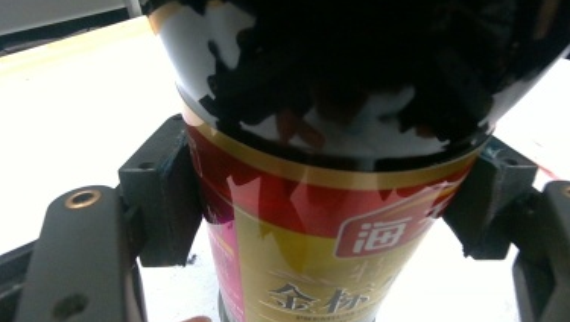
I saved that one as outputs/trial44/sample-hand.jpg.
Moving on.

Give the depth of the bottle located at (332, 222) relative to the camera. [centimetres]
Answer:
~6.3 centimetres.
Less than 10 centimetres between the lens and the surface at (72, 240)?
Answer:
Yes.
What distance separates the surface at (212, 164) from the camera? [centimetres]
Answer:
~6.6 centimetres.
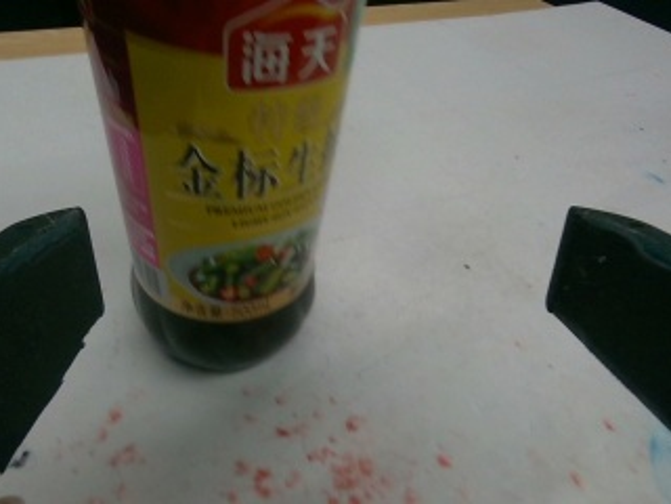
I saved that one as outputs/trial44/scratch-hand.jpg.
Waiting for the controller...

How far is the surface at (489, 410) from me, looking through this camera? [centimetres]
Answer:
~21.0 centimetres.
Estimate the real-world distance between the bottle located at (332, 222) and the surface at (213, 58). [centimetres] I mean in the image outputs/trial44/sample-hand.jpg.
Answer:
~3.7 centimetres.
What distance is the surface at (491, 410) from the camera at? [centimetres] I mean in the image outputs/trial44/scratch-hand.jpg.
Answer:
~21.0 centimetres.
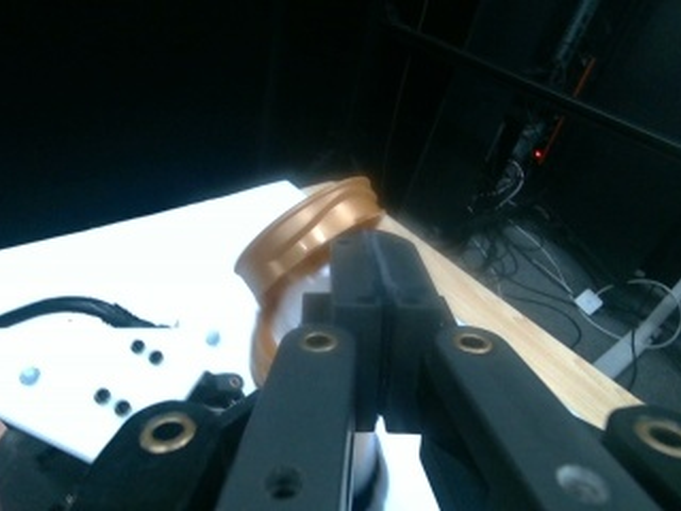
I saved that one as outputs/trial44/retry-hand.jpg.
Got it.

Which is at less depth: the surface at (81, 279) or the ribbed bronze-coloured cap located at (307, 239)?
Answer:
The ribbed bronze-coloured cap located at (307, 239).
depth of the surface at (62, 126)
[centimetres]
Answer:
~86.7 centimetres.
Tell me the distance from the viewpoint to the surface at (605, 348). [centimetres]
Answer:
~151.9 centimetres.
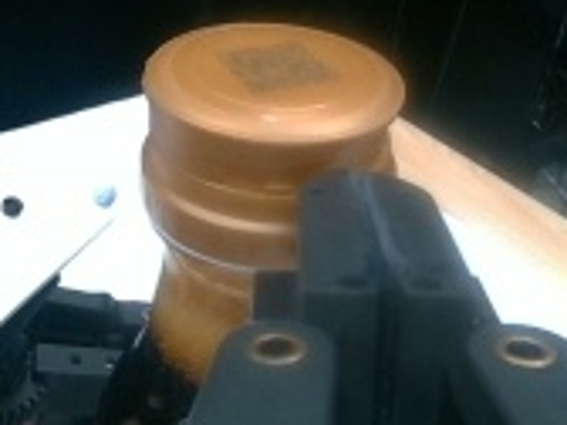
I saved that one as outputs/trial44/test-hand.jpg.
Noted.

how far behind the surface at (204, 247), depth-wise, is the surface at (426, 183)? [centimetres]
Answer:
~43.5 centimetres.
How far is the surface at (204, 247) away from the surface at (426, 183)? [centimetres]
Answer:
~45.2 centimetres.
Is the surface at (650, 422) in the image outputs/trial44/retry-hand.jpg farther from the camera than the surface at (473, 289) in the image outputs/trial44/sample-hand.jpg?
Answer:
No.
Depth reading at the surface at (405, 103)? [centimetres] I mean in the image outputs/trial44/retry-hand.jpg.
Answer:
~138.8 centimetres.
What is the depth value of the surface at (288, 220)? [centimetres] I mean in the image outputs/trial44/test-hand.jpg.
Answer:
~10.9 centimetres.
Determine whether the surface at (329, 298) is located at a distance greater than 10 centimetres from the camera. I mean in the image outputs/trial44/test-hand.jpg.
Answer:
No.
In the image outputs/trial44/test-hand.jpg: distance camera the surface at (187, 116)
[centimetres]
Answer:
~10.2 centimetres.
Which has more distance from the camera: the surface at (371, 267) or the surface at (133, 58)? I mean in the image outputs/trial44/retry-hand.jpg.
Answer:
The surface at (133, 58).
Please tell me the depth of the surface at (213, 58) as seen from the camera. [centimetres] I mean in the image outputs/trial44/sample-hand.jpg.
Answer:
~4.6 centimetres.
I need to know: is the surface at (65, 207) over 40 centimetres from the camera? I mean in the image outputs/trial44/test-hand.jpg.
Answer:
No.
